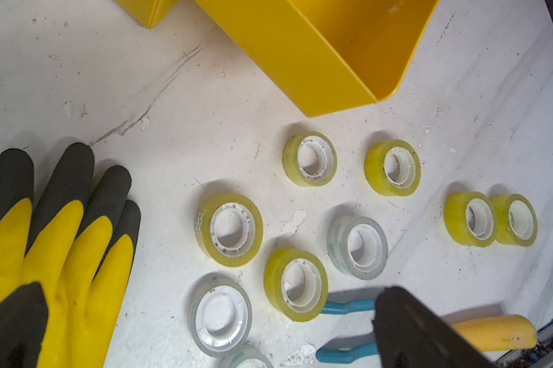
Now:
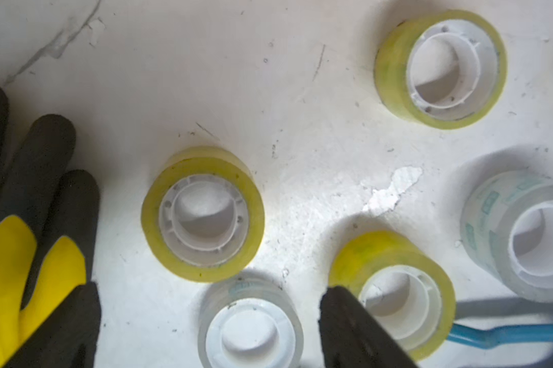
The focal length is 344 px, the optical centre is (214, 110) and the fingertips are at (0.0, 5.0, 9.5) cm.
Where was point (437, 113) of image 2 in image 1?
[311, 180]
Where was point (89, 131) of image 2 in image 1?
[137, 176]
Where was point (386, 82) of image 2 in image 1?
[288, 164]
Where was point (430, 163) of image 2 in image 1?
[310, 209]
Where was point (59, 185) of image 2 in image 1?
[125, 203]
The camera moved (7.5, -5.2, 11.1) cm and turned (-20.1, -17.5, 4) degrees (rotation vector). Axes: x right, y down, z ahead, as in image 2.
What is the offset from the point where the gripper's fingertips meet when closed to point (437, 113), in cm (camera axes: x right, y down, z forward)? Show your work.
In image 1: (311, 180)
Lens distortion: small, but non-square pixels can throw off triangulation
Depth by eye ≈ 13.6 cm
Right of the camera = (x - centre x) · depth / focal length = (437 - 214) · 13.6 / 344 = 8.8 cm
Down from the camera = (y - centre y) · depth / focal length = (113 - 110) · 13.6 / 344 = 0.1 cm
From the fingertips = (right, down, depth) - fingertips = (8.8, 0.1, 13.6) - (0.0, 5.0, 9.5) = (8.8, -4.9, 4.1) cm
Between the fingers? no
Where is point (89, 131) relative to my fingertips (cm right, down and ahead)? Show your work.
In image 1: (137, 176)
Lens distortion: small
Corrected for the turn = (137, 176) rotated by (20.1, 17.5, -4) degrees = (245, 55)
Parallax in x = 245 - 89 = 156 px
Pixels from centre = 245 - 214 = 31 px
Depth = (focal length · move right - pixels from centre · move ahead) / parallax = (344 · 7.5 - 31 · 11.1) / 156 = (2580 - 344.1) / 156 = 2235.9 / 156 = 14.3 cm
Right of the camera = (x - centre x) · depth / focal length = (89 - 214) · 14.3 / 344 = -5.2 cm
Down from the camera = (y - centre y) · depth / focal length = (131 - 110) · 14.3 / 344 = 0.9 cm
From the fingertips = (right, down, depth) - fingertips = (-5.2, 0.9, 14.3) - (0.0, 5.0, 9.5) = (-5.2, -4.1, 4.8) cm
Between the fingers? no
